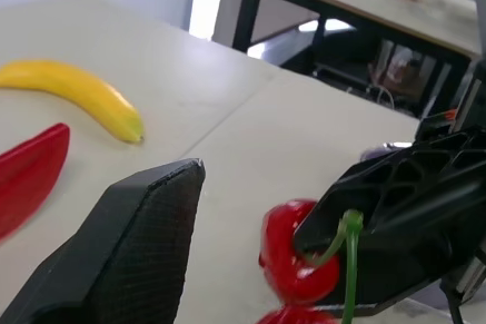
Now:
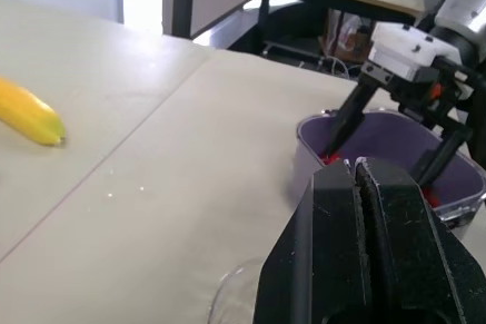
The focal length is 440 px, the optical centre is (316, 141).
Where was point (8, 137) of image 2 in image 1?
[93, 129]
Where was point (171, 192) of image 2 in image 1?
[234, 201]
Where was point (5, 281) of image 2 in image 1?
hidden
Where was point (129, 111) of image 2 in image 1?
[200, 119]
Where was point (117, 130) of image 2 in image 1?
[188, 136]
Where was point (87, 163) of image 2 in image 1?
[160, 163]
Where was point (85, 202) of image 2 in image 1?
hidden
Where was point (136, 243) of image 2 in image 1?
[200, 245]
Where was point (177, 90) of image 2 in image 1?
[243, 105]
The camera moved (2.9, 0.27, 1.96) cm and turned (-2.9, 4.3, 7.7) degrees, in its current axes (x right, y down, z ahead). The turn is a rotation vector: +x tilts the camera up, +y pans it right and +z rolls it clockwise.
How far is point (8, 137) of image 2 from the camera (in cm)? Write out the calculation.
Match in image 1: (93, 129)
Lens distortion: too large to triangulate
Depth by eye ≈ 41.3 cm
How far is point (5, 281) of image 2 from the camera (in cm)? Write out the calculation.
Match in image 1: hidden, so can't triangulate
Depth by eye ≈ 29.2 cm
